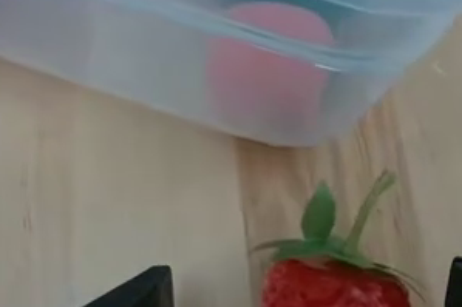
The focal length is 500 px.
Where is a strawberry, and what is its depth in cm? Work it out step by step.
Position in the image: (336, 298)
Endpoints: (264, 303), (404, 284)
Size in the image = √((404 - 264)² + (303 - 284)²) = 141 px
True size ≈ 3.0 cm
Distance = focal length · true size / size in the image = 500 · 3.0 / 141 = 10.6 cm
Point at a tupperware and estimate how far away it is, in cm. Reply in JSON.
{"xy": [249, 22], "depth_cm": 7.1}
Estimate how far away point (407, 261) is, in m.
0.129
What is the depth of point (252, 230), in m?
0.129
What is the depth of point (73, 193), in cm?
12.8
